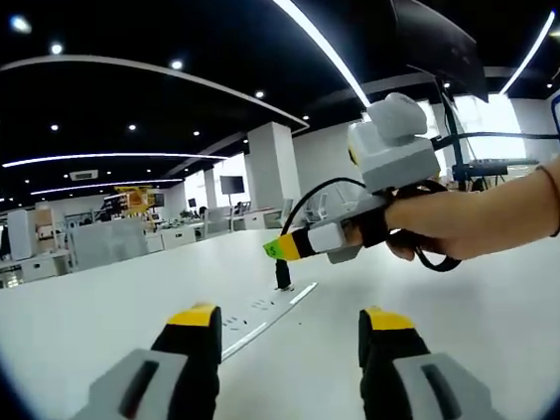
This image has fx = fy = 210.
Please report the distance between the lens and the spot at column 270, row 179. Use millimeters.
Answer: 4210 millimetres
How far apart are the spot at column 301, row 346 and the spot at column 387, row 284 in real space, point to point? Use millimeters.
Answer: 130 millimetres
The spot at column 228, row 88 is less than 1000 millimetres from camera, true? Return a boolean.
Answer: False
Estimate depth: the spot at column 387, row 284. Use millimeters.
Answer: 206 millimetres
Which sits further from the lens, the spot at column 378, row 40 or the spot at column 301, row 346?
Answer: The spot at column 378, row 40
